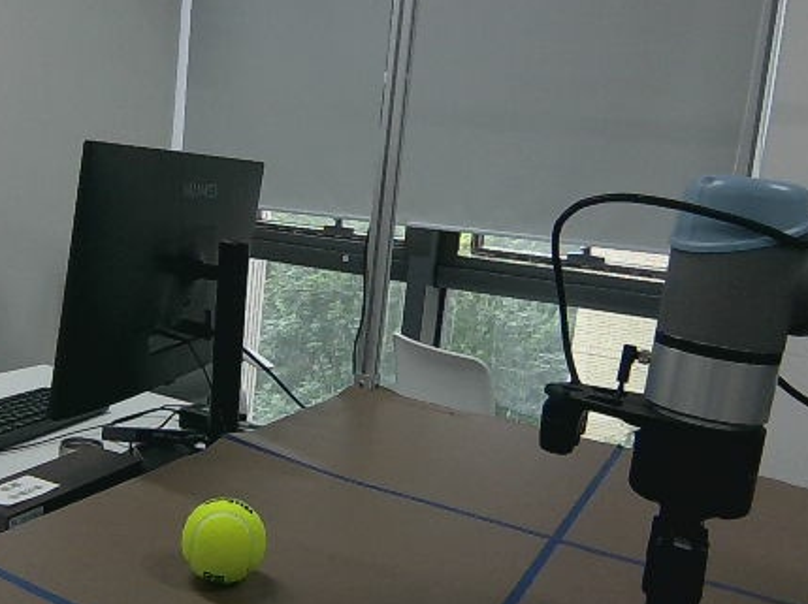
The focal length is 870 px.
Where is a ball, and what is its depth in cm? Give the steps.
Pixel: (223, 529)
Edge pixels: (224, 497), (224, 584)
Size in the image = 584 - 497 = 87 px
Actual size: about 6.7 cm
Depth = focal length * actual size / size in the image = 870 * 6.7 / 87 = 67.0 cm
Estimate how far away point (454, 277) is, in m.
2.74
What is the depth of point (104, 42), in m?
2.45
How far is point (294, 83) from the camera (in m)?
2.60
